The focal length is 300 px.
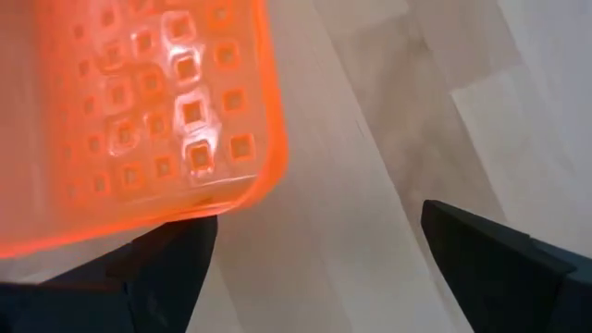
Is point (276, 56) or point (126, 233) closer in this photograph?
point (126, 233)

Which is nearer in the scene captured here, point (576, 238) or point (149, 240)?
point (149, 240)

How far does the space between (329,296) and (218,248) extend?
0.191ft

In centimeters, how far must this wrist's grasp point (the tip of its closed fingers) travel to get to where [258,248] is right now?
5.0

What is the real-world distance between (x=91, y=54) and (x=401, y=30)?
0.16 meters

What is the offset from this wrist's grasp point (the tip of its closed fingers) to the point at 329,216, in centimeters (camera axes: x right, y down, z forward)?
(0.6, 0.6, 4.0)

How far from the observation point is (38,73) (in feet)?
0.46

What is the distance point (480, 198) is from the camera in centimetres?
15.4

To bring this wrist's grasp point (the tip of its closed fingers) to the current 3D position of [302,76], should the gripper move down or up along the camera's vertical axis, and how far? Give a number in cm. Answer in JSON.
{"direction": "up", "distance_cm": 6.6}

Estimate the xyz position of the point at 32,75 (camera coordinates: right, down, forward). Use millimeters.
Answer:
(-124, -43, 140)

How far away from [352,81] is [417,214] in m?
0.08

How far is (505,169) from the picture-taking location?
0.16 m

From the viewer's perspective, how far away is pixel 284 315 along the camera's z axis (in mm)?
142

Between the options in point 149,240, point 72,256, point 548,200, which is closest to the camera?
point 149,240

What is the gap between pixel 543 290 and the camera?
0.204 ft

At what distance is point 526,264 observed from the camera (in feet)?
0.22

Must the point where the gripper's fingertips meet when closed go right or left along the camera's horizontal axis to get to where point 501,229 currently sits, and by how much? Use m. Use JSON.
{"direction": "right", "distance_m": 0.048}

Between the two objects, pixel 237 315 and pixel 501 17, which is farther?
pixel 501 17

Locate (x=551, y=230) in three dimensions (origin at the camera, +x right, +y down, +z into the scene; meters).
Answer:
(0.132, 0.033, 0.153)

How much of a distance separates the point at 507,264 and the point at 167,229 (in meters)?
0.09

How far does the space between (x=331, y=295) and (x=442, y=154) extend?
91 millimetres

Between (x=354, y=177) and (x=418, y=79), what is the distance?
0.06 metres

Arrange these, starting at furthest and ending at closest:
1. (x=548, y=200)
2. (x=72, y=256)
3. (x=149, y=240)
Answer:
1. (x=548, y=200)
2. (x=72, y=256)
3. (x=149, y=240)

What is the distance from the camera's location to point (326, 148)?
0.15 m

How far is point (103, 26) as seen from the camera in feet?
0.47

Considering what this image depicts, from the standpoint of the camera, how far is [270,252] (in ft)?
0.48

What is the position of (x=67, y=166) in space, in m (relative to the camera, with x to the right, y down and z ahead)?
(-0.105, -0.001, 0.136)
